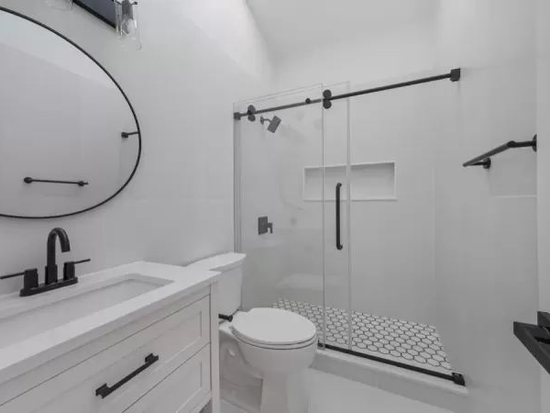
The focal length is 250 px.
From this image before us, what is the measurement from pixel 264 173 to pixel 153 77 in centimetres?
107

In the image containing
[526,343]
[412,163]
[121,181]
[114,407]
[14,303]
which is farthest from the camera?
[412,163]

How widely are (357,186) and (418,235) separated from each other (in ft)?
2.21

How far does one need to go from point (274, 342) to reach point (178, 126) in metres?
1.31

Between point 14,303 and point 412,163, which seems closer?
point 14,303

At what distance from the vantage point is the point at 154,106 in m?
1.38

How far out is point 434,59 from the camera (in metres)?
2.22

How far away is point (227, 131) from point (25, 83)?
124cm

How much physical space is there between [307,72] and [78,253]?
2579mm

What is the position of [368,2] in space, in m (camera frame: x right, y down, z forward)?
(0.84, -1.82, 2.26)

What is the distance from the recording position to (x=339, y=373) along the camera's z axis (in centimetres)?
164

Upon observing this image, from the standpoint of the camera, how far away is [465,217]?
139cm

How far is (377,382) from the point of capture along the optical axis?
5.04ft

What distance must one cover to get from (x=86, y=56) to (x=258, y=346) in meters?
1.50

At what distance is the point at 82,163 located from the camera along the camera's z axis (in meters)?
1.07

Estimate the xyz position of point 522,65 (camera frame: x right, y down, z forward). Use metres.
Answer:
(0.78, -0.44, 0.80)

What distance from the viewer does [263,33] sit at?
8.47 feet

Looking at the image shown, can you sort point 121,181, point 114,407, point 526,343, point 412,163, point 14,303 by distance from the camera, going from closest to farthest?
1. point 526,343
2. point 114,407
3. point 14,303
4. point 121,181
5. point 412,163

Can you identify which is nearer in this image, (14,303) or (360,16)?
(14,303)

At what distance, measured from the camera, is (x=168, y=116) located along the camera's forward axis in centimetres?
146

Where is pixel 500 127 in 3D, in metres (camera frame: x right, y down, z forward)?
(0.85, -0.30, 0.96)

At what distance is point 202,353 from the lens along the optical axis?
3.16ft
